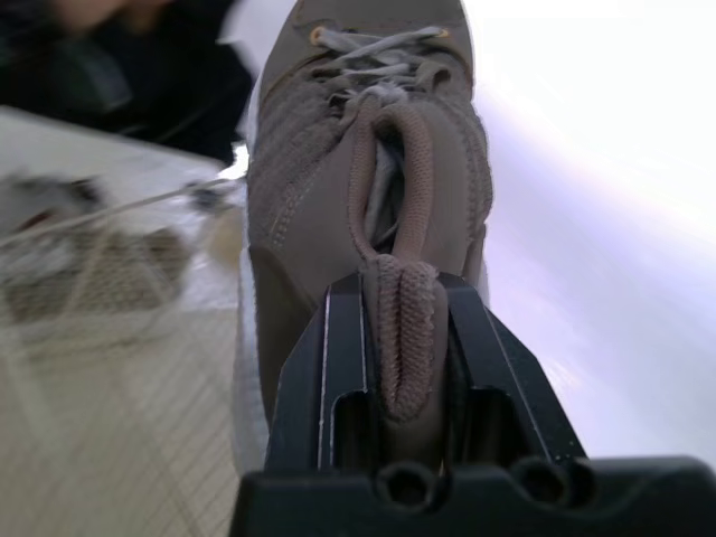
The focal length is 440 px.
farther from camera (the point at column 358, row 394 vs the point at column 255, row 271) = The point at column 255, row 271
depth at the large taupe shoe at column 369, row 167 = 107 millimetres
the point at column 293, row 126 depth value = 136 millimetres
range to the point at column 442, row 105 = 124 millimetres
